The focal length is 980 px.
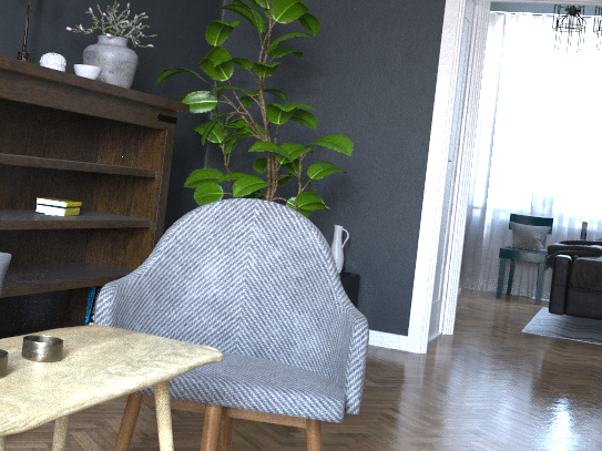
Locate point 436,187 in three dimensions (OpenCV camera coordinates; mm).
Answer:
(746, -212, 5528)

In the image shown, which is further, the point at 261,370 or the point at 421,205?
the point at 421,205

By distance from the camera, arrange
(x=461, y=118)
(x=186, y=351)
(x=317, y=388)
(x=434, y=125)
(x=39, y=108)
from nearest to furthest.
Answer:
1. (x=186, y=351)
2. (x=317, y=388)
3. (x=39, y=108)
4. (x=434, y=125)
5. (x=461, y=118)

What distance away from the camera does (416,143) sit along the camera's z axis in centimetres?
560

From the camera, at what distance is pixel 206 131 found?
477cm

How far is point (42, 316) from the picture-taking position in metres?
4.37

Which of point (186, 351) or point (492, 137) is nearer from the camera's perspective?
point (186, 351)

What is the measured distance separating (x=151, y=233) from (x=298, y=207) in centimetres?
74

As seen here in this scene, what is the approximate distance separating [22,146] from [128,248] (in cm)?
79

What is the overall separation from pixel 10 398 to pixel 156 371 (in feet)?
1.09

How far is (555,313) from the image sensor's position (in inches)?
278

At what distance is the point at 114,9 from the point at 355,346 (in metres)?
2.54

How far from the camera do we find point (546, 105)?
9777 mm

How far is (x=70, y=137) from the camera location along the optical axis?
439 cm

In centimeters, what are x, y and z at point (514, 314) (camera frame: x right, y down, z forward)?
(173, 71, 820)

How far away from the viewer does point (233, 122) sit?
4.84 m

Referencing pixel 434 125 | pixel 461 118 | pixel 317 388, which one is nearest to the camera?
pixel 317 388

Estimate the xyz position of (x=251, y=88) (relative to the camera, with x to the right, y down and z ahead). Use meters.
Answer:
(-0.30, -0.83, 5.90)

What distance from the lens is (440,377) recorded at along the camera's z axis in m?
4.92

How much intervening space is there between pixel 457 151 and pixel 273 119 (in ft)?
6.41

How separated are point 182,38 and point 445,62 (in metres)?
1.48

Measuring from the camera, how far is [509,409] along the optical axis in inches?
172

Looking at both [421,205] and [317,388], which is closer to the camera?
[317,388]
